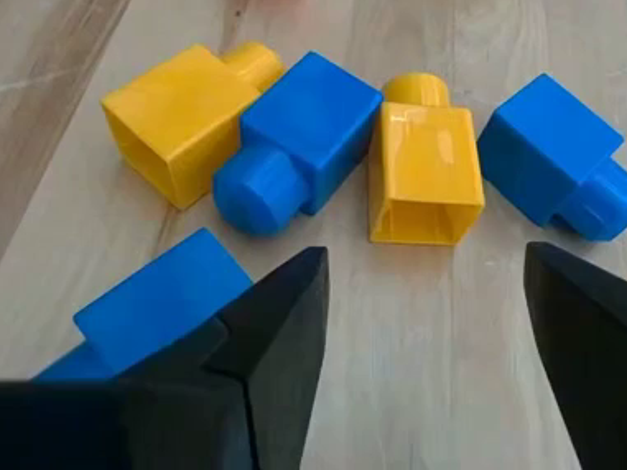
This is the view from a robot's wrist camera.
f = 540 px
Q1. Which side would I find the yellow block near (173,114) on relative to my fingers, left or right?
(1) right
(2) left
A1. 2

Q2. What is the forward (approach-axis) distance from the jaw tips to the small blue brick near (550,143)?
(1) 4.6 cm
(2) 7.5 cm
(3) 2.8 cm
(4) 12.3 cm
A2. 2

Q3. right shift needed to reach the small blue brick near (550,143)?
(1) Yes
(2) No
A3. 1

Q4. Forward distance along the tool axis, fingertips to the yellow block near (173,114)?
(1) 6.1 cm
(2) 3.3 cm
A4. 1

